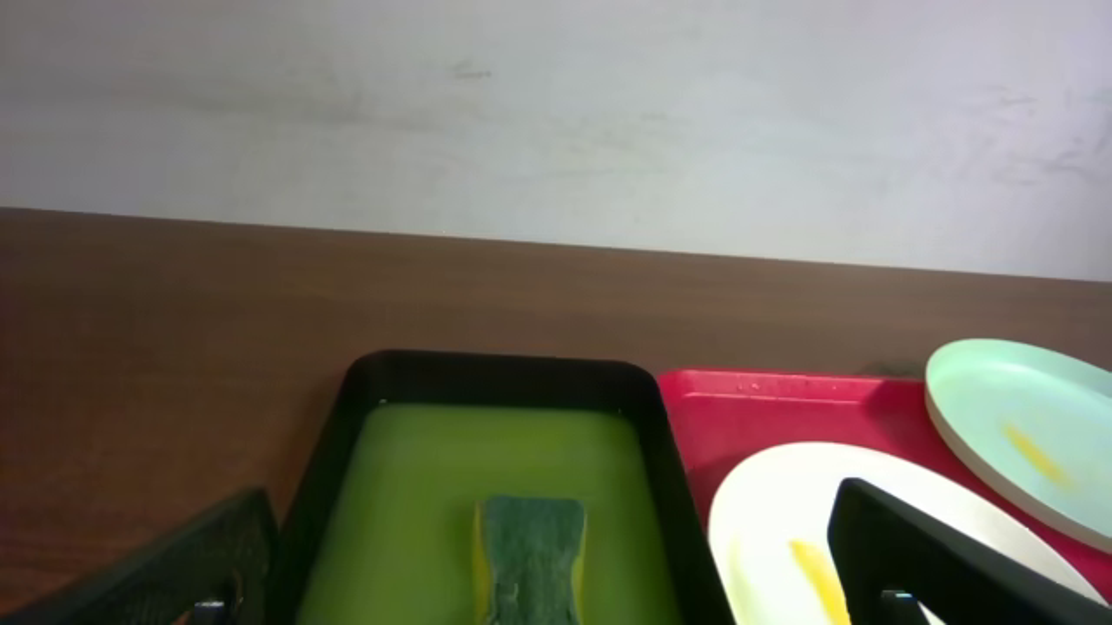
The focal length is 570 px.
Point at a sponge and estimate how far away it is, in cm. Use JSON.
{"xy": [530, 528], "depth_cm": 26.0}
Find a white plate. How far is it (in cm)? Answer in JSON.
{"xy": [774, 497], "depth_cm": 31.9}
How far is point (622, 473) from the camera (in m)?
0.33
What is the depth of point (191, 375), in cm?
37.2
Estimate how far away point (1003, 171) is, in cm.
61.9
